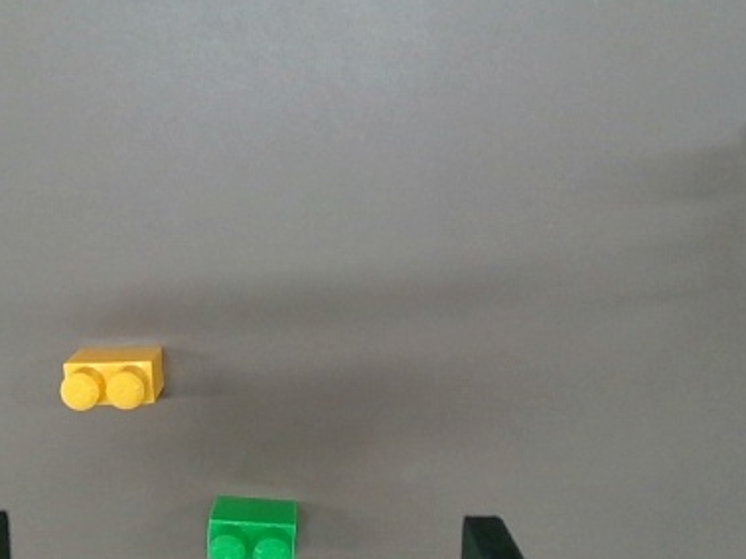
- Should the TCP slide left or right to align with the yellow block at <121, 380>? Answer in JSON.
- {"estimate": "left"}
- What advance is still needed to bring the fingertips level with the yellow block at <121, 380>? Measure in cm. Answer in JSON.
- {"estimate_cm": 34.9}
